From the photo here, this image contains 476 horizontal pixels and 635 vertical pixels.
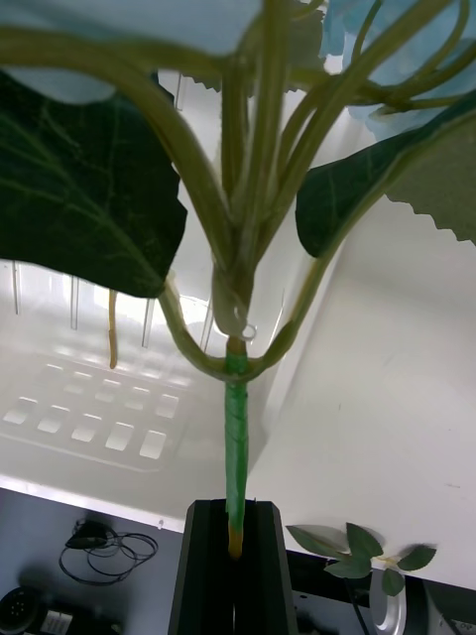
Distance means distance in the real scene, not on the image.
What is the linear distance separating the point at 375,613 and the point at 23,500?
5.763 ft

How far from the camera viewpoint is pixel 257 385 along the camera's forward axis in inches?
13.26

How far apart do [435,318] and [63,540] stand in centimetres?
223.1

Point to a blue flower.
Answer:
(239, 59)

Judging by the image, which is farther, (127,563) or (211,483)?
(127,563)

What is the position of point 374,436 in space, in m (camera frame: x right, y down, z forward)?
(0.127, 0.109, 0.355)

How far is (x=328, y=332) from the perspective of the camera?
31.1 centimetres

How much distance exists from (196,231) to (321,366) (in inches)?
5.95

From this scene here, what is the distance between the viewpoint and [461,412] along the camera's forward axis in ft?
1.091

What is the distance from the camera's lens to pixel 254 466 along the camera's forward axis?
0.392 m

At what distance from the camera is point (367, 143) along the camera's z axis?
23.8 centimetres

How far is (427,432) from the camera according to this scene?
346mm

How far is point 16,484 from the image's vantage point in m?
0.246

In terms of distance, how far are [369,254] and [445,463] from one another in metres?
0.224

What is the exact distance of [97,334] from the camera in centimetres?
32.6

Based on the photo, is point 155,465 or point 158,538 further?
point 158,538

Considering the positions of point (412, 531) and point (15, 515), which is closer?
point (412, 531)

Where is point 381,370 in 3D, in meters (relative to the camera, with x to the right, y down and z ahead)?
(0.120, 0.044, 0.322)
